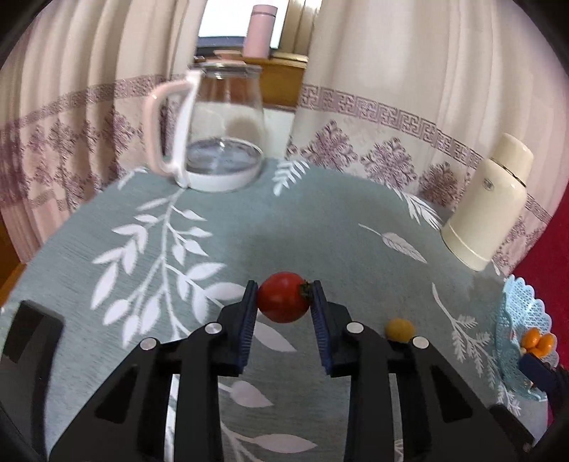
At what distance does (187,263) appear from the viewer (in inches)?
7.61

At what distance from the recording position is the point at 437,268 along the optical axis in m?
0.25

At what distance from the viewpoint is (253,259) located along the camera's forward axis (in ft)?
0.71

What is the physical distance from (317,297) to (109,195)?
1.021ft

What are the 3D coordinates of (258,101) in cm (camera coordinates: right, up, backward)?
(-3.6, 19.2, -27.8)

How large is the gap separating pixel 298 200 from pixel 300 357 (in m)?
0.22

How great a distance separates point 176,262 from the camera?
19.1 cm

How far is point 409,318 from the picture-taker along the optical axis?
0.609ft

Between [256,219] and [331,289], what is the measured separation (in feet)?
0.41

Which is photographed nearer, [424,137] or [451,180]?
[424,137]

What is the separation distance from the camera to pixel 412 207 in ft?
1.26

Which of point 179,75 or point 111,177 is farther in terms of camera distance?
point 111,177

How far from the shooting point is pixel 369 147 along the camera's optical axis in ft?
1.48

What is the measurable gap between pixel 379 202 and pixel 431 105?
27.5 cm

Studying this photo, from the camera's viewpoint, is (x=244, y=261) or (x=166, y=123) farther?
(x=166, y=123)

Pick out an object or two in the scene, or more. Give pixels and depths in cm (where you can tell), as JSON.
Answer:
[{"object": "basket", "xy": [523, 320]}, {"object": "red tomato", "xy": [283, 302], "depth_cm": 10.9}, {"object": "counter", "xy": [320, 220], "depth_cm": 28.8}]

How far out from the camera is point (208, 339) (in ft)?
0.23

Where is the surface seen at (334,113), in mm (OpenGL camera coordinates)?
(112, 255, -410)
